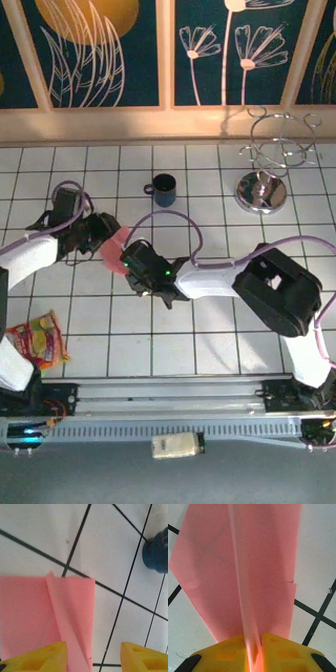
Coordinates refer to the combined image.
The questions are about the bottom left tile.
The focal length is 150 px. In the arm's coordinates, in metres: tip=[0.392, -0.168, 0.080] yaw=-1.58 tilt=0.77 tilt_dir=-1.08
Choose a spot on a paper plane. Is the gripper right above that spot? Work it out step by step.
Paper plane: at (47, 616)
Where the gripper would land: (47, 622)
Offset right in the picture ≈ 0.000 m
Offset up in the picture ≈ 0.006 m
Picture right, in the arm's axes = (cos(yaw), sin(yaw)) = (cos(-1.58), sin(-1.58)) = (-0.009, -1.000)
Picture up, in the arm's axes = (-sin(yaw), cos(yaw)) = (1.000, -0.009)
Move = offset right × picture right + offset up × picture up = 0.000 × (-0.009, -1.000) + 0.006 × (1.000, -0.009) = (0.006, 0.000) m
Target = tip + move = (0.392, -0.168) + (0.006, 0.000) = (0.398, -0.168) m
Length of the move = √(0.006² + 0.000²) = 0.006 m
Lined up (within 0.02 m)? 0.006 < 0.02, so yes
